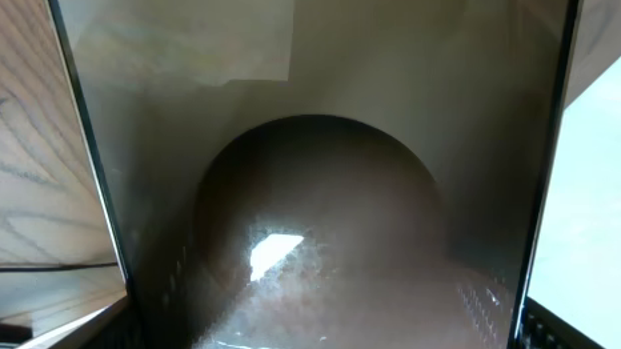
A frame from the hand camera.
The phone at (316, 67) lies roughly 0.056 m from the fingertips.
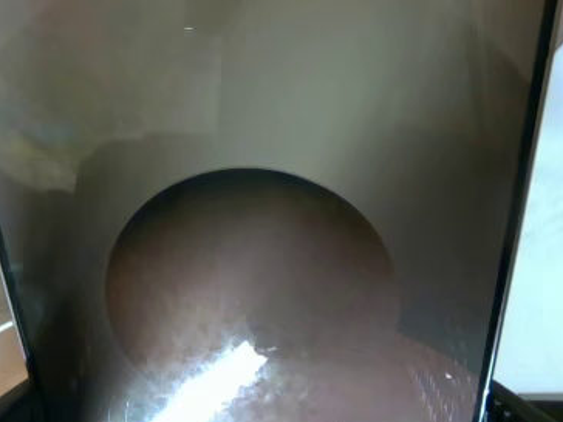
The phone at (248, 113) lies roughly 0.056 m from the fingertips.
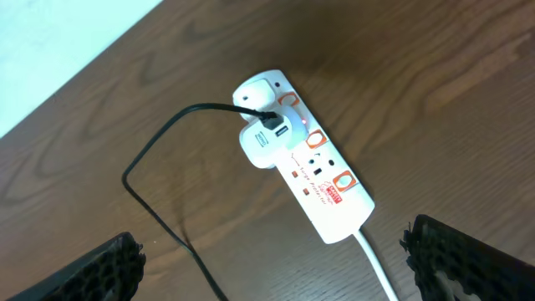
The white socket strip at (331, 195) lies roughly 0.204 m from the fingertips.
